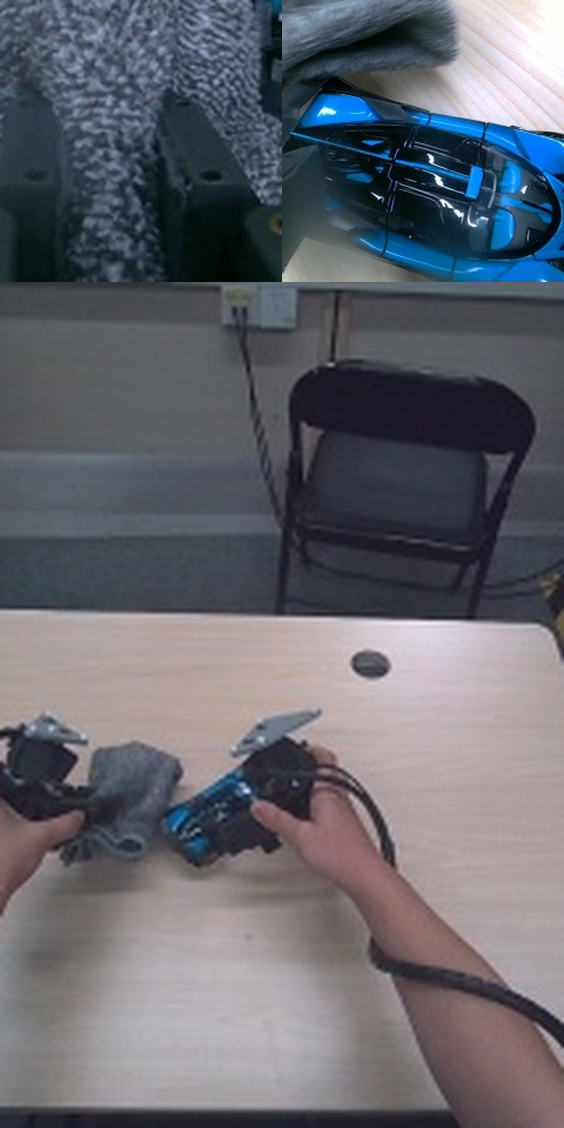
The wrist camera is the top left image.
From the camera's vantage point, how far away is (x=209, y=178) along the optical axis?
78 mm

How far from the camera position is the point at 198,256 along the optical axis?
0.256 feet

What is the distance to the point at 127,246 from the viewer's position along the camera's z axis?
8.3cm

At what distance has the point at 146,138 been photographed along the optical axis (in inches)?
3.53

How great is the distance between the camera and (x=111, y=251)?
82 millimetres

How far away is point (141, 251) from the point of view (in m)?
0.083

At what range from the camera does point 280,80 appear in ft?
0.533

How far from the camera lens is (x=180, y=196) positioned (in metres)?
0.077

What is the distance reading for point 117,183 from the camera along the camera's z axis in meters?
0.085
